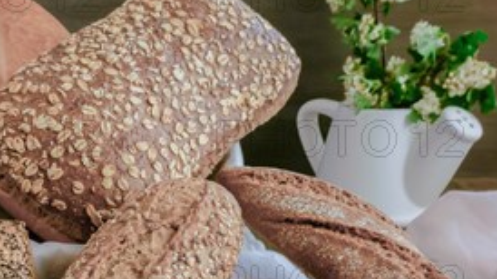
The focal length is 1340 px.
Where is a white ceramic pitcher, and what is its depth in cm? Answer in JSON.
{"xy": [387, 153], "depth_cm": 107.9}
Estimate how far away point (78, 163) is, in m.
0.833
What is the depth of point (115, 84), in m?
0.868
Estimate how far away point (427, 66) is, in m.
1.118
